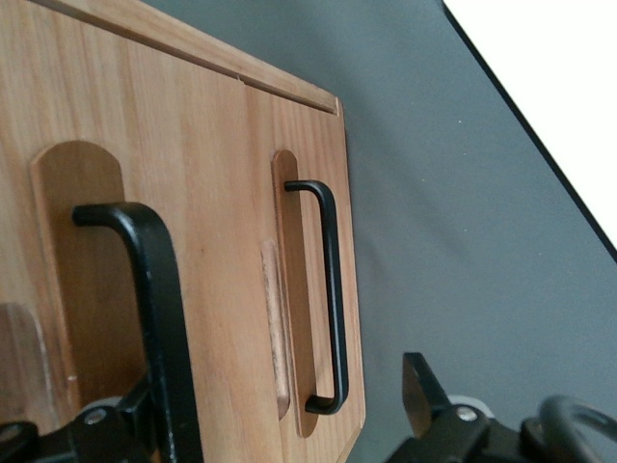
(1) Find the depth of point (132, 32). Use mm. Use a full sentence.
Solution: From where the picture was taken, point (132, 32) is about 148 mm away.
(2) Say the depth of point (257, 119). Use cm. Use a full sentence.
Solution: In this image, the depth of point (257, 119) is roughly 22.8 cm.
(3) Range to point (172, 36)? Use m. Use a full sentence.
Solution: Measured from the camera, point (172, 36) is 0.167 m away.
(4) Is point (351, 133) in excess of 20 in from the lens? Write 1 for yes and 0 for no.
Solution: 0
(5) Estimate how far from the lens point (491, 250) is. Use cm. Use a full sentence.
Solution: The camera sees point (491, 250) at a depth of 32.8 cm.
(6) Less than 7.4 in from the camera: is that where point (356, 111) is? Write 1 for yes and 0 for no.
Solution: 0
